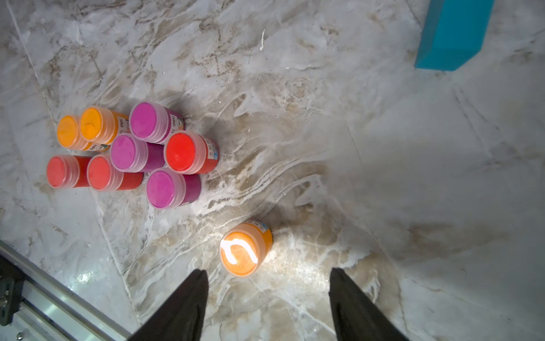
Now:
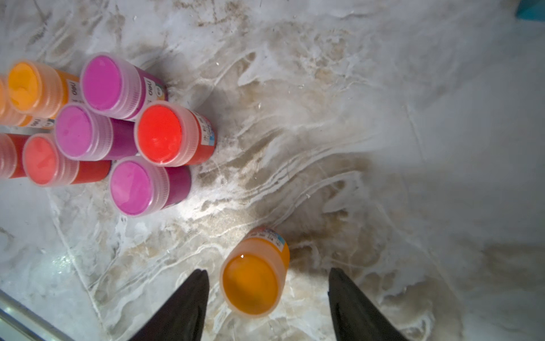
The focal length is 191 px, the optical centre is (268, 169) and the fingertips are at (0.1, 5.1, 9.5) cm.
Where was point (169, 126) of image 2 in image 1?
[186, 146]
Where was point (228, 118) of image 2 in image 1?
[227, 139]
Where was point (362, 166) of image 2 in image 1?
[321, 171]
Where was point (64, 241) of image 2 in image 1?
[106, 236]
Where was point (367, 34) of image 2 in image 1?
[319, 80]
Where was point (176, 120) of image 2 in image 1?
[191, 142]
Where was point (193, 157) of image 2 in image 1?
[202, 167]
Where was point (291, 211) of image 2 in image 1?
[272, 206]
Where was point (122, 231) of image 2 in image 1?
[150, 226]
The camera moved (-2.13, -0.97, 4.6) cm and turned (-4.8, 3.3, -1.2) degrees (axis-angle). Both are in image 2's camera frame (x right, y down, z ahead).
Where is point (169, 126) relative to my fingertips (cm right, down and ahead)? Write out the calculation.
In image 1: (186, 146)
Lens distortion: small
Without the rotation = (186, 146) rotated by (4.8, -3.3, 1.2) degrees = (172, 127)
Shift in x = 172 − 169 = 3 px, too small to triangulate
Estimated depth ≈ 10.2 cm
Right of the camera ≈ -5.3 cm
Down from the camera ≈ -2.1 cm
From the fingertips = (right, down, depth) − fingertips = (-5.3, -2.1, 10.2) − (0.1, 5.1, 9.5) = (-5.4, -7.2, 0.7) cm
Between the fingers? no
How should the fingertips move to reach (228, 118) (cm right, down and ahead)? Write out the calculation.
In image 1: (227, 139)
Lens distortion: small
Without the rotation = (227, 139) rotated by (4.8, -3.3, 1.2) degrees = (215, 121)
Shift in x = 215 − 228 = -13 px
Pixels from centre = 215 − 268 = -53 px
Depth = (focal length × move right − pixels from centre × move ahead) ÷ shift = (191 × (-2.13) − (-53) × 4.6) ÷ (-13) = (-406.83 − (-243.8)) ÷ (-13) = -163.03 ÷ (-13) = 12.5 cm
Right of the camera ≈ -2.7 cm
Down from the camera ≈ -3.1 cm
From the fingertips = (right, down, depth) − fingertips = (-2.7, -3.1, 12.5) − (0.1, 5.1, 9.5) = (-2.8, -8.2, 3.0) cm
Between the fingers? no
